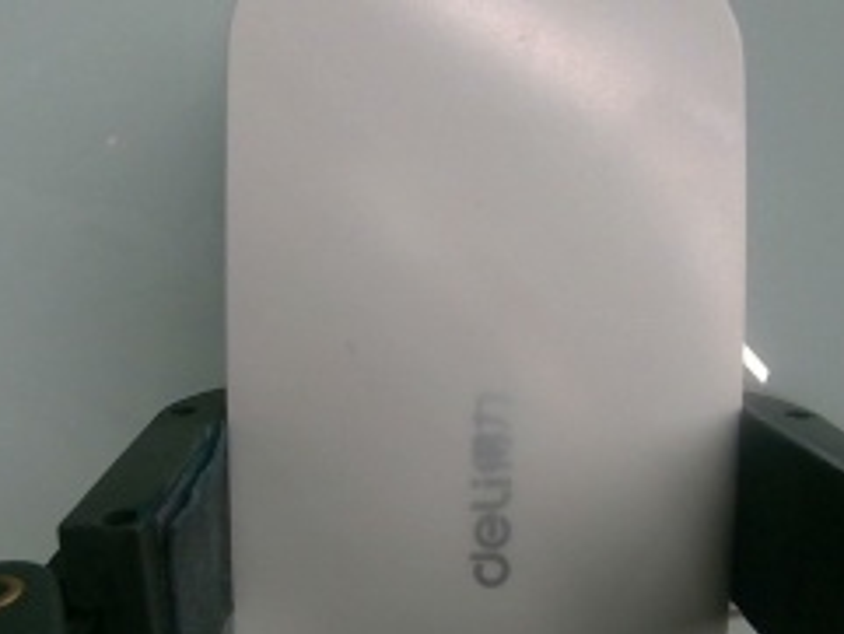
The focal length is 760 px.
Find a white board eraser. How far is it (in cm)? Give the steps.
Location: (488, 145)
Opposite edges: (232, 420), (737, 420)
Apparent size = 737 - 232 = 505 px
Physical size ≈ 6.0 cm
Distance = focal length * physical size / apparent size = 760 * 6.0 / 505 = 9.0 cm
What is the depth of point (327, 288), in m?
0.087
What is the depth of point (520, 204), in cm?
8.7
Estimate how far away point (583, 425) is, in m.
0.089
